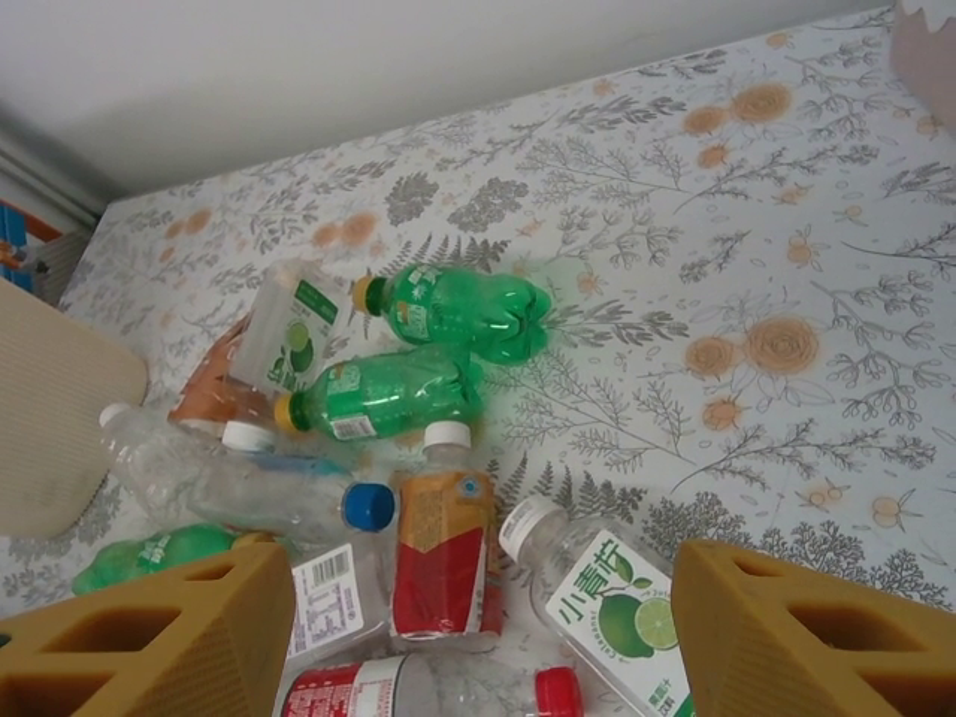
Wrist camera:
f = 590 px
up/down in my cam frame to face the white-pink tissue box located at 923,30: up
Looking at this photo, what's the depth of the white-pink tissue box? about 13.7 inches
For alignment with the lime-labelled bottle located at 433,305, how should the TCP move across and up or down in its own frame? left: 1.3 inches, then down: 2.9 inches
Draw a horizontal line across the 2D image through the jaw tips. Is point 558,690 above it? no
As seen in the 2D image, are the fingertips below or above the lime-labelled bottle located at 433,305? below
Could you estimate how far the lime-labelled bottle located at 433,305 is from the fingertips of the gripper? about 12.6 inches
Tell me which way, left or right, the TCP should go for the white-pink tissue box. right
